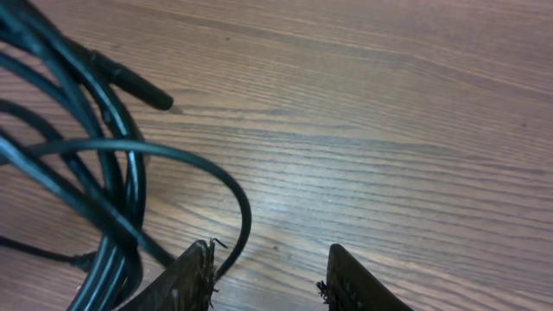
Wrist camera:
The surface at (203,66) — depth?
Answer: About 31.2 centimeters.
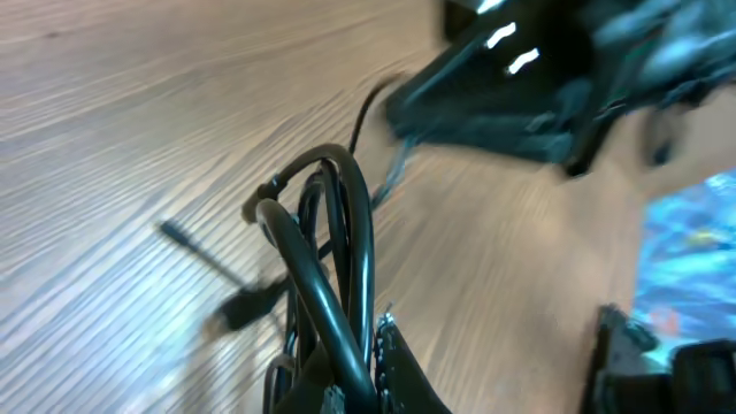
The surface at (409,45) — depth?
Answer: About 62.2 centimeters.
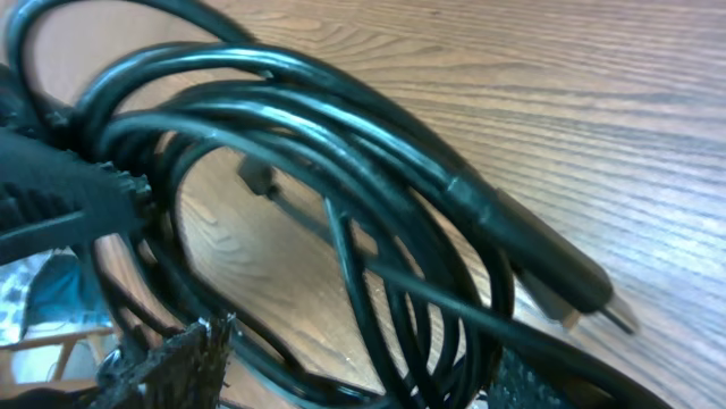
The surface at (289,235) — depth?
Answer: About 39.2 centimeters.
